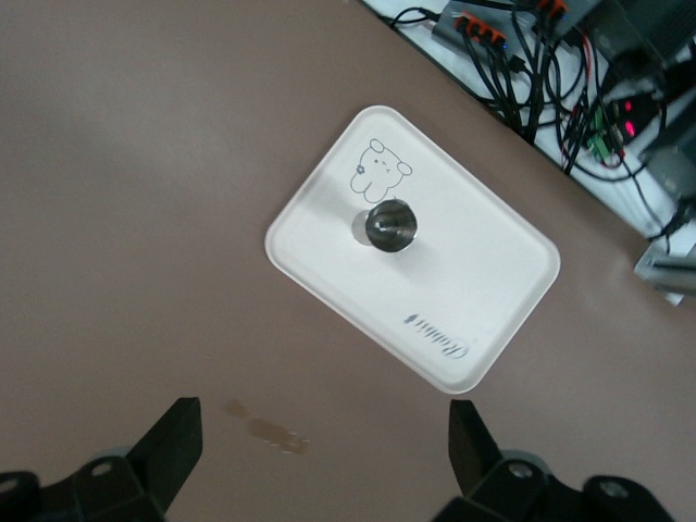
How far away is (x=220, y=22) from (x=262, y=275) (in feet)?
0.91

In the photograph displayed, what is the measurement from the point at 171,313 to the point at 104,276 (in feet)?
0.26

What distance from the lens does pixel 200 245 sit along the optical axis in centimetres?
46.6

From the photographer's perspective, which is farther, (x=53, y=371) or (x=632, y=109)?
(x=632, y=109)

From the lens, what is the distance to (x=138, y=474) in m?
0.11

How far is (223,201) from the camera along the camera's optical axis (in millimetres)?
466

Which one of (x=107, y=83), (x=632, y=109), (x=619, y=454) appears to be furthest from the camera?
(x=619, y=454)

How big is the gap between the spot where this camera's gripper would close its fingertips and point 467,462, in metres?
0.06

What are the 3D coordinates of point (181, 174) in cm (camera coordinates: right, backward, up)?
(-18.6, -45.8, 9.9)

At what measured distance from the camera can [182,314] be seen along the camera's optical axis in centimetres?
47.0

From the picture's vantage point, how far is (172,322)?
0.47 meters

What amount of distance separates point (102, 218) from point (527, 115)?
50.2 centimetres

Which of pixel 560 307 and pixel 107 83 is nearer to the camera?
pixel 107 83

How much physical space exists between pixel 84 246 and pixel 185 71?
0.715ft

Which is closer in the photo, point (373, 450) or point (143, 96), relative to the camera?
point (143, 96)

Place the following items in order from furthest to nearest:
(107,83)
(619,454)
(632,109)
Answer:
(619,454) → (632,109) → (107,83)

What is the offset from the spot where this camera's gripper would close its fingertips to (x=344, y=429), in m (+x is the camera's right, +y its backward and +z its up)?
(0.002, -0.339, -0.133)

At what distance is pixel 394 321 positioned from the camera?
1.639 ft

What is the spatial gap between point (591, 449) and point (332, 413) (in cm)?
34.8

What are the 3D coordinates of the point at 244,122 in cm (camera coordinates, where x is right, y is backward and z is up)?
(-11.8, -46.2, 15.8)

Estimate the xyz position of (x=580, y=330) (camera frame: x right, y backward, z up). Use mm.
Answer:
(291, -533, -82)

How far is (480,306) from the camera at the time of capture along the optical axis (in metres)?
0.51

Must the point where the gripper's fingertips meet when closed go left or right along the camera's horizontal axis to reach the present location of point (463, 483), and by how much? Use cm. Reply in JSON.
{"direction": "right", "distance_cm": 4.5}

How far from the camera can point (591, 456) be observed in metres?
0.55

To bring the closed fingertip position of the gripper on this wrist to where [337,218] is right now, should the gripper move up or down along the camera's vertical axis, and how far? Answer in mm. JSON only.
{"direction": "up", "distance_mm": 117}

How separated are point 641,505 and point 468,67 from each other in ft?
1.65

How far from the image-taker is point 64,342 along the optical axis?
0.46 metres
